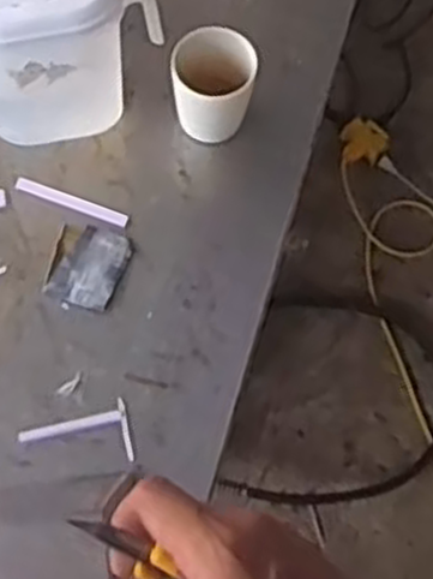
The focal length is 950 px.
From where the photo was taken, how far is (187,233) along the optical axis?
2.795 ft

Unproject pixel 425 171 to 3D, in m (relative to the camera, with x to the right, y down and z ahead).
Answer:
(0.368, -0.211, 1.706)

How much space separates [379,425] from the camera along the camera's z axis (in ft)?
5.155

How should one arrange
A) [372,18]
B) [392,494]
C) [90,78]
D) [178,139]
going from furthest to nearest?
[372,18] > [392,494] > [178,139] > [90,78]

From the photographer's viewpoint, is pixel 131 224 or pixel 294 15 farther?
pixel 294 15

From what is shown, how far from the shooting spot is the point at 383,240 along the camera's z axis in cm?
166.5

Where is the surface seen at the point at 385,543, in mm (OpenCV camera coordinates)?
(254, 381, 1518)

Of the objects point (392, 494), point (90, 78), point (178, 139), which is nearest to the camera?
point (90, 78)

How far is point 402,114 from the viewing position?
1755mm

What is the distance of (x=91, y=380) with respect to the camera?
803mm

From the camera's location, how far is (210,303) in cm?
82.9

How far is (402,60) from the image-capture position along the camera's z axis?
70.81 inches

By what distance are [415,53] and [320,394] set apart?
69.2 cm

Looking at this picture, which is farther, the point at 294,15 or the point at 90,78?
the point at 294,15

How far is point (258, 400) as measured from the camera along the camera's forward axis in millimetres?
1565

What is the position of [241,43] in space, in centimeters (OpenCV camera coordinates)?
(2.2, -20.9, 80.3)

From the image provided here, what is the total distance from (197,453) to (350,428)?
820 millimetres

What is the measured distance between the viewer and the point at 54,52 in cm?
73.8

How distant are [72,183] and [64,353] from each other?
0.524 ft

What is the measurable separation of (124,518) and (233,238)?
0.458 metres

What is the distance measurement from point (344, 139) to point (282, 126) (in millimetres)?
848

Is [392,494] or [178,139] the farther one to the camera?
[392,494]

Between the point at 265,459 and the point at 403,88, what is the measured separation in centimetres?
73.1
